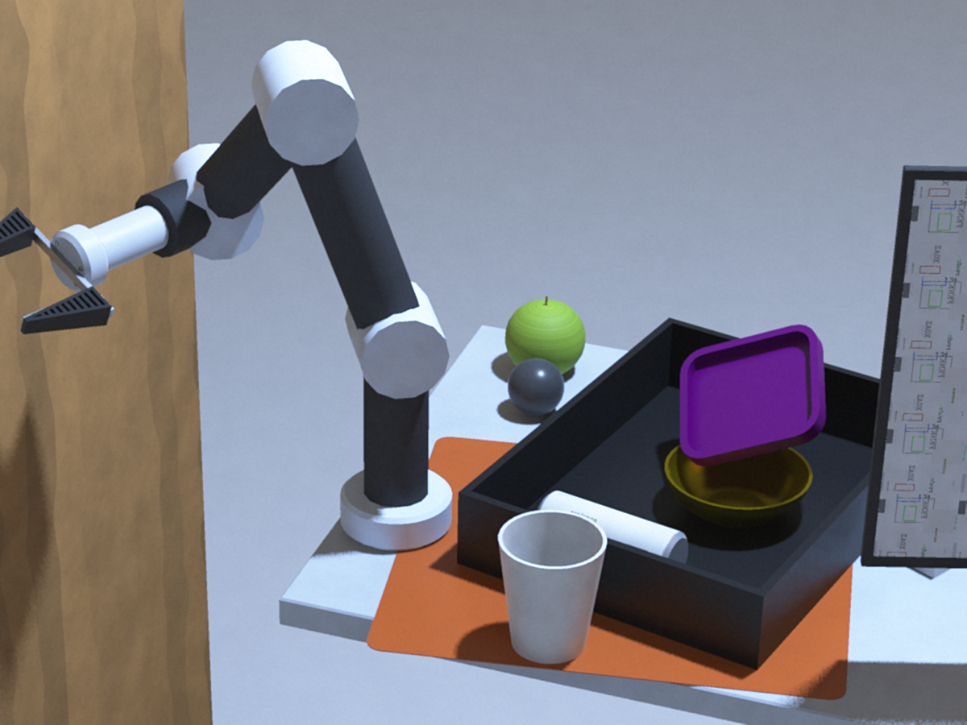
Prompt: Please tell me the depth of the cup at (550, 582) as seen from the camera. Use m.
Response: Approx. 2.08 m.

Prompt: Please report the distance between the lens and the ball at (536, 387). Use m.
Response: Approx. 2.47 m.

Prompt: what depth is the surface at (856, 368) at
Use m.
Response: Approx. 4.19 m.

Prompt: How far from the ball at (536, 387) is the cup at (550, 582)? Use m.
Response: Approx. 0.42 m.

